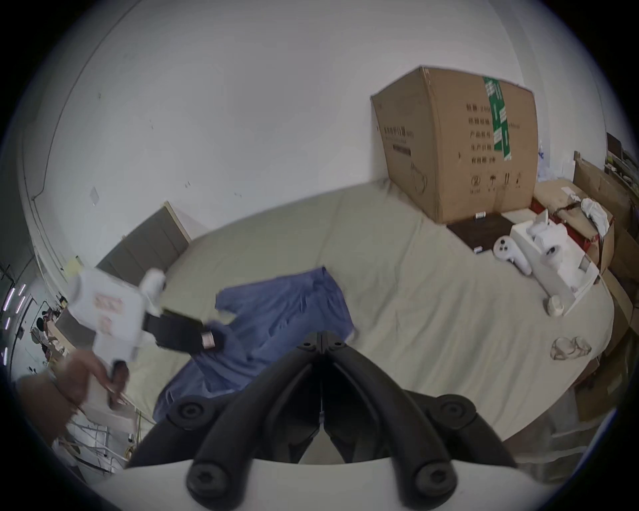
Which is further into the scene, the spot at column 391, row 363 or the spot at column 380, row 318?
The spot at column 380, row 318.
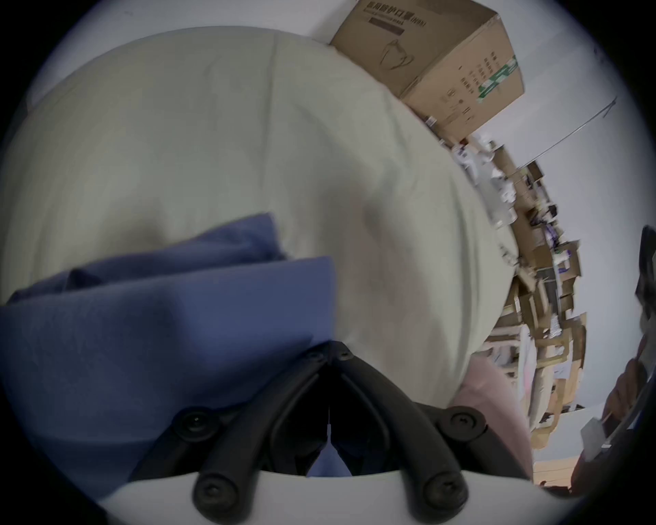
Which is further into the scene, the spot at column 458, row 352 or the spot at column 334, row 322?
The spot at column 458, row 352.
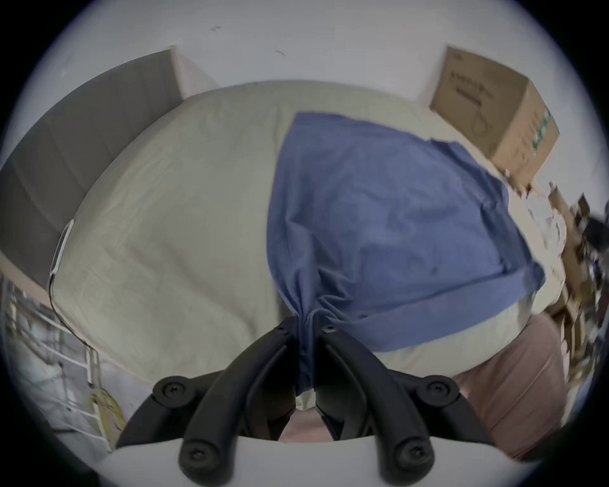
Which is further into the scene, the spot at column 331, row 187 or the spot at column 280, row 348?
The spot at column 331, row 187.
